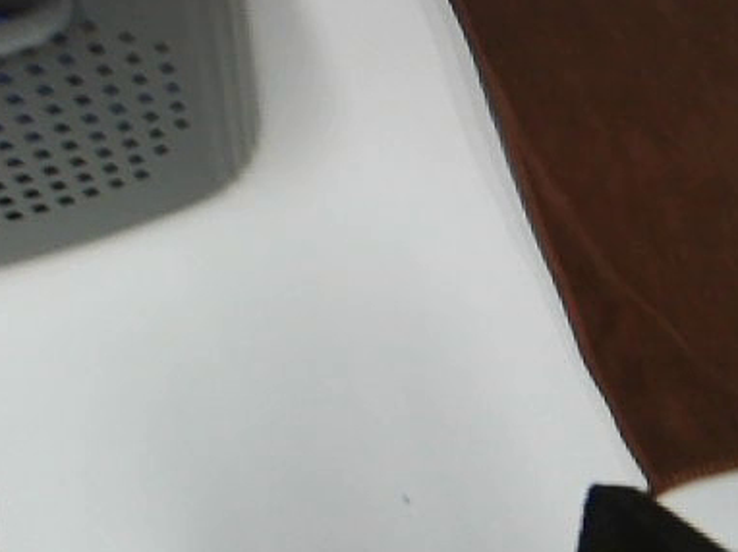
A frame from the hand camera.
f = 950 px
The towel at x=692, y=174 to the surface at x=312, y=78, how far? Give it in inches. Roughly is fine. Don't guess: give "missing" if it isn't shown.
Between the towel at x=692, y=174 and the surface at x=312, y=78, the distance is 7 in.
